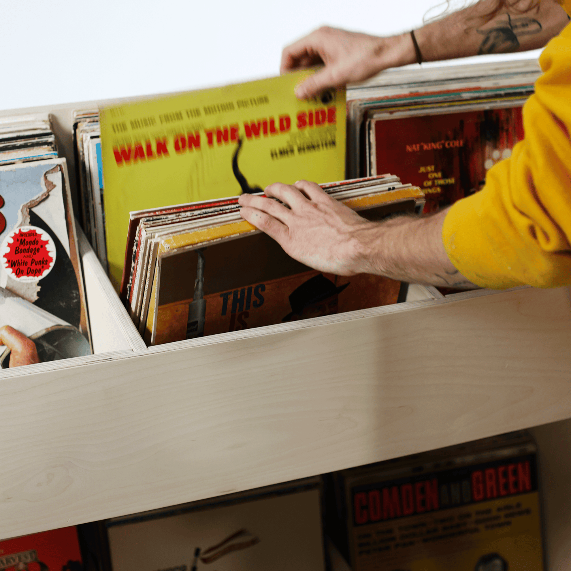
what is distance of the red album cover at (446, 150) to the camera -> 108.8cm
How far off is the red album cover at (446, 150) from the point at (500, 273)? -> 39.4cm
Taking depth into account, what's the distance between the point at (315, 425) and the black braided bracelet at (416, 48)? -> 51.5cm
